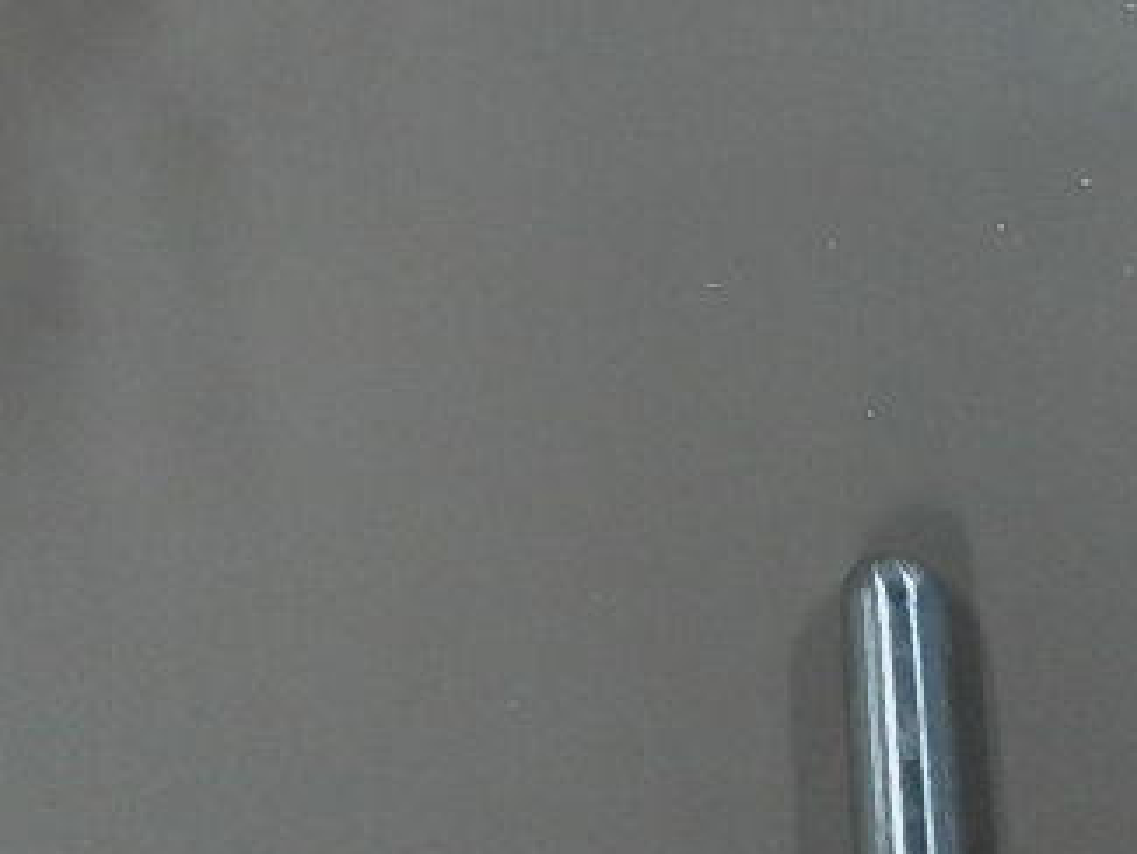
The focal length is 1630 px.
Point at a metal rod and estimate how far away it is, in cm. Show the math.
Position in the image: (893, 600)
Opposite edges: (859, 816), (957, 809)
Span in pixels = √((957 − 859)² + (816 − 809)²) = 98 px
Actual span ≈ 2.1 cm
Distance from the camera = focal length × actual span / span in pixels = 1630 × 2.1 / 98 = 34.9 cm
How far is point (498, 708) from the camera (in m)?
0.371
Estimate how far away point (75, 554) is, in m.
0.373
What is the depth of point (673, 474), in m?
0.385
